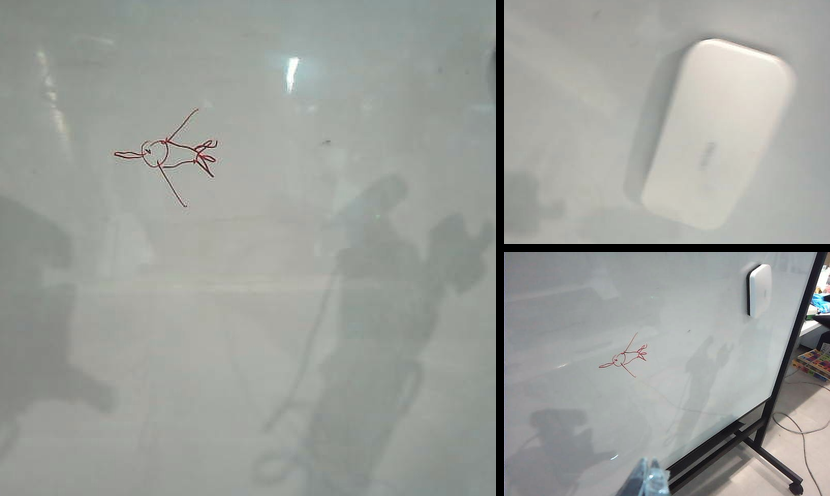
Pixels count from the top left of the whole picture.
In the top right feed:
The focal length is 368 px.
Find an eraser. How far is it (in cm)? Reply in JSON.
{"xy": [715, 131], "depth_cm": 24.7}
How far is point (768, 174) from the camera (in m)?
0.266
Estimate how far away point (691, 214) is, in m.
0.294
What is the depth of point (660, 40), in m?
0.228
